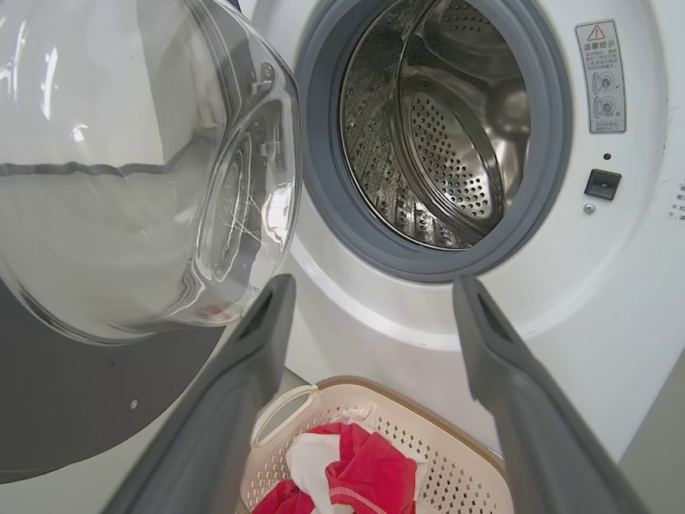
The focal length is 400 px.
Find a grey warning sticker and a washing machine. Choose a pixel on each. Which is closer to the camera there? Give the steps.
Grey warning sticker: at (597, 34), depth ≈ 28.9 cm
Washing machine: at (406, 70), depth ≈ 78.4 cm
Comparison: 28.9 < 78.4
Closer: grey warning sticker
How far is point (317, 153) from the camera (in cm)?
54.4
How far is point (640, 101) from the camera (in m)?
0.286
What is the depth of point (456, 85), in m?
0.730
